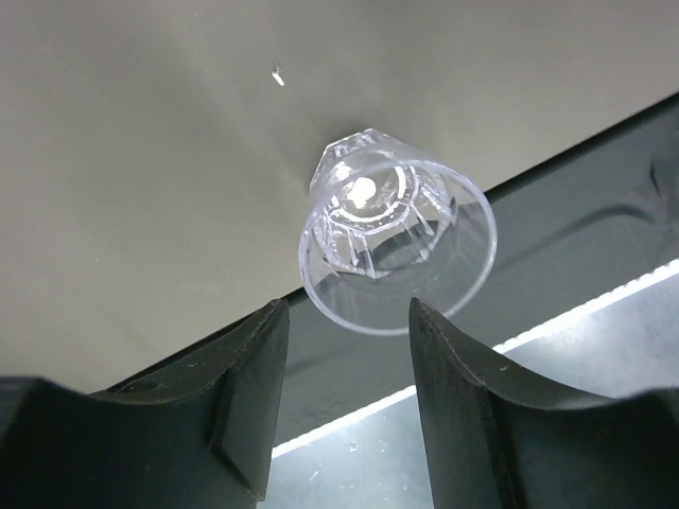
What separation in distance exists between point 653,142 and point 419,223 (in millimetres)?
153

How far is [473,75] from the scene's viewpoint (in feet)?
0.741

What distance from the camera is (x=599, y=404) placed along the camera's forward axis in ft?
0.135

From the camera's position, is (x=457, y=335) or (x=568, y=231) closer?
(x=457, y=335)

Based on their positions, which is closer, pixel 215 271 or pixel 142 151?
pixel 142 151

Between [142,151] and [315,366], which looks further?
[315,366]

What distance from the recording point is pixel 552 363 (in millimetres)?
338

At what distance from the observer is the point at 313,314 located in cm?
29.0

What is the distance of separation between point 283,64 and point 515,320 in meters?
0.239

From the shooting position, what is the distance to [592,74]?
0.764ft

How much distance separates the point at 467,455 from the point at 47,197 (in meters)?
0.257

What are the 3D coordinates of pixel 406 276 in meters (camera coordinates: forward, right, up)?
(0.223, 0.033, -0.011)

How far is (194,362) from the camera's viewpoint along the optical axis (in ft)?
0.293

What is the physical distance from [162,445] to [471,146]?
234 mm

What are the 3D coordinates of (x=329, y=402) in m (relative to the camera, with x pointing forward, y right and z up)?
(0.331, -0.012, -0.118)

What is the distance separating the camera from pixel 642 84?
23.9cm

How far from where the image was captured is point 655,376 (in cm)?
36.1
